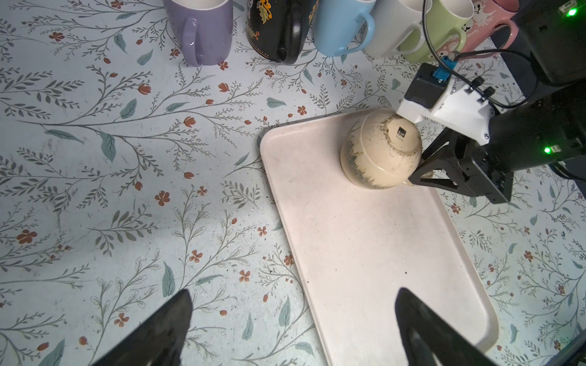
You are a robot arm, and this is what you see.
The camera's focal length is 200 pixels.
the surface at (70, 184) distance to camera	0.236 m.
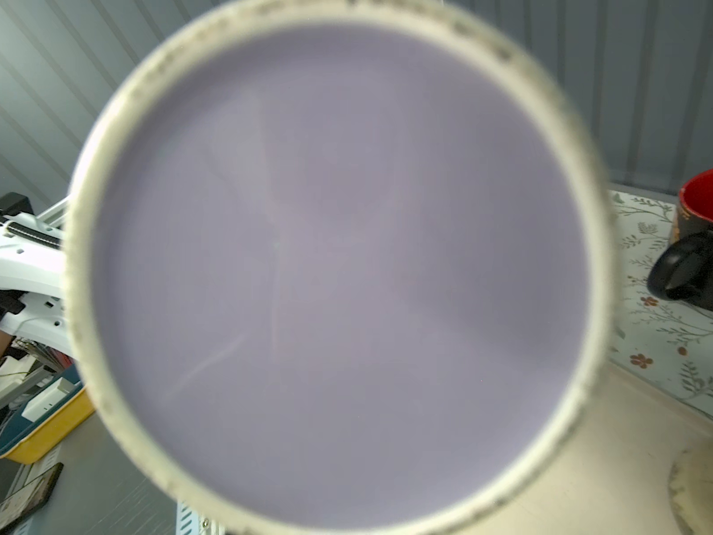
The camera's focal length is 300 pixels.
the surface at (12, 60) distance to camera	0.401 m.
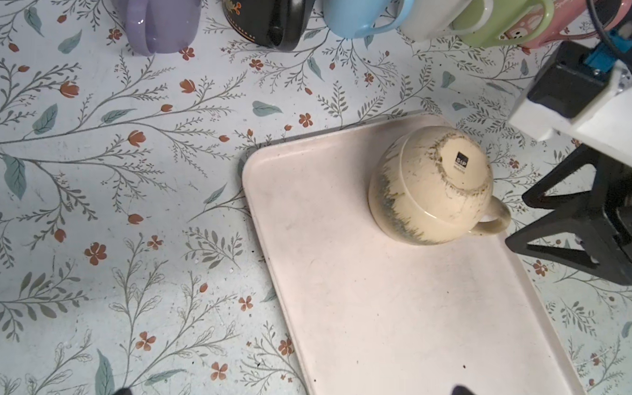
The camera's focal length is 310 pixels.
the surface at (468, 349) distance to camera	0.315 m.
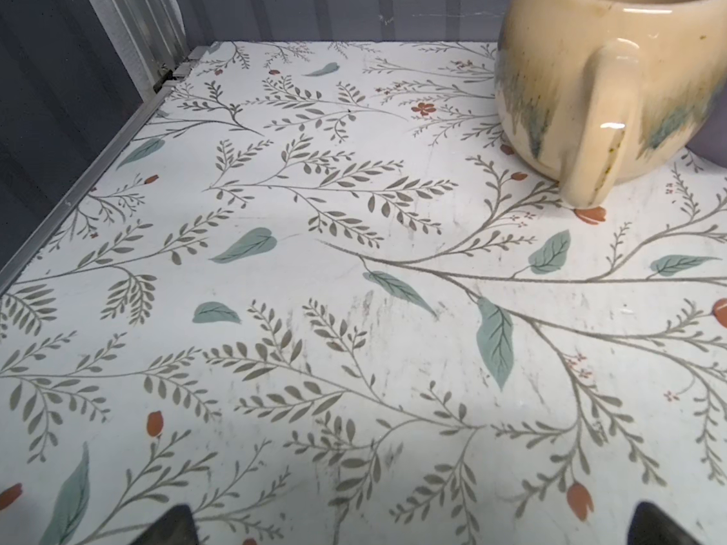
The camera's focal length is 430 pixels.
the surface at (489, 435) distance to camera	0.151 m.
